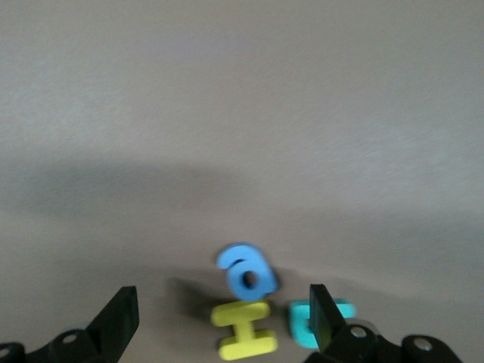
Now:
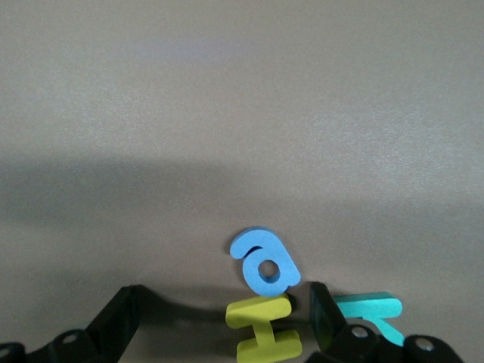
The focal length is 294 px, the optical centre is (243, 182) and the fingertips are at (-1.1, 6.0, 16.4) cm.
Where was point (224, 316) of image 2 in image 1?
[211, 316]
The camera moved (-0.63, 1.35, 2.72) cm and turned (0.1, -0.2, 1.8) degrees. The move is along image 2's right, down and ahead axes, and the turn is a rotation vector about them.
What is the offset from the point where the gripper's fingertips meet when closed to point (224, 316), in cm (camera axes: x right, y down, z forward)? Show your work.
Same point in image 1: (211, 316)
Lens distortion: small
Corrected for the turn = (211, 316) rotated by (-0.1, 0.2, -1.8) degrees = (216, 317)
Parallax in x = 216 - 224 = -8 px, too small to triangulate
Depth ≈ 14.8 cm
Right of the camera = (x - centre x) × depth / focal length = (224 - 243) × 14.8 / 294 = -1.0 cm
Down from the camera = (y - centre y) × depth / focal length = (316 - 182) × 14.8 / 294 = 6.7 cm
Offset = (right, down, depth) - fingertips = (-1.0, 6.7, 14.8) - (-1.1, 6.0, 16.4) = (0.1, 0.7, -1.6) cm
Between the fingers? yes
